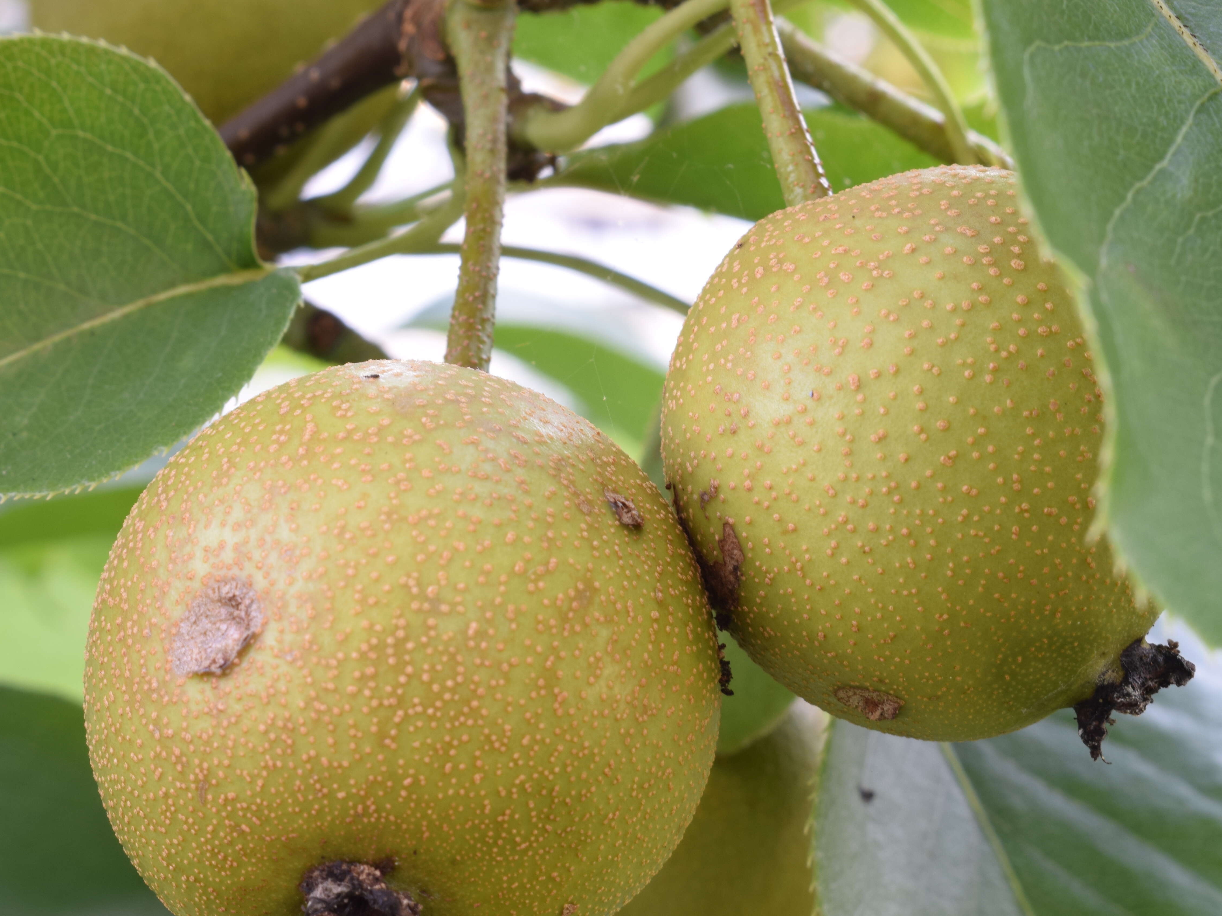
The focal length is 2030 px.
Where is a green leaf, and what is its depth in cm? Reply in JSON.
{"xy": [737, 162], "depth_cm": 29.9}
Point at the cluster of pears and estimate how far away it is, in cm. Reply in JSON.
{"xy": [563, 645], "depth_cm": 19.2}
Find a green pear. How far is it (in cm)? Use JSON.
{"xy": [399, 680], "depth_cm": 18.7}
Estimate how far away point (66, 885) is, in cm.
30.7
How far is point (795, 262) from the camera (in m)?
0.20
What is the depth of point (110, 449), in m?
0.23
